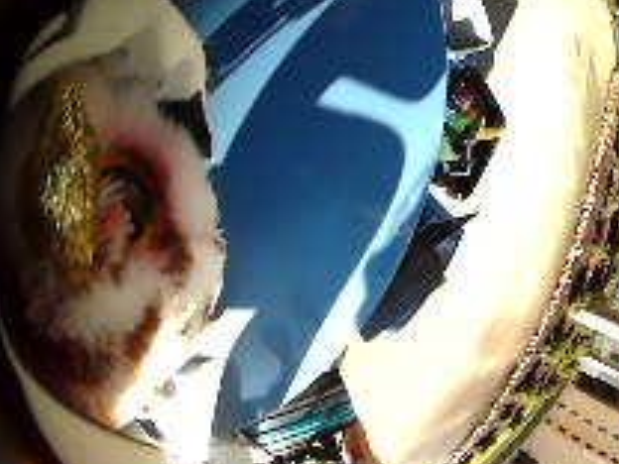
Need depth of the spot at pixel (236, 144) from the camera. Answer in a sentence.
From the lens, the spot at pixel (236, 144) is about 19.8 cm away.
What's the distance to the spot at pixel (584, 117) from the camera position? Answer in a sentence.
In this image, the depth of the spot at pixel (584, 117) is roughly 134.5 cm.
What's the as-the-crow-flies distance from the spot at pixel (242, 358) to the spot at pixel (424, 325)? Answer in a sentence.
The 3D distance between the spot at pixel (242, 358) and the spot at pixel (424, 325) comes to 152.1 cm.
Depth comparison between the spot at pixel (590, 168) and the spot at pixel (242, 358): which is farther? Answer in a sentence.
Of the pair the spot at pixel (590, 168) and the spot at pixel (242, 358), the one farther out is the spot at pixel (590, 168).
Which is closest to the camera between the spot at pixel (254, 355) and the spot at pixel (424, 325)? Answer in a sentence.
In the comparison between the spot at pixel (254, 355) and the spot at pixel (424, 325), the closer to the camera is the spot at pixel (254, 355).
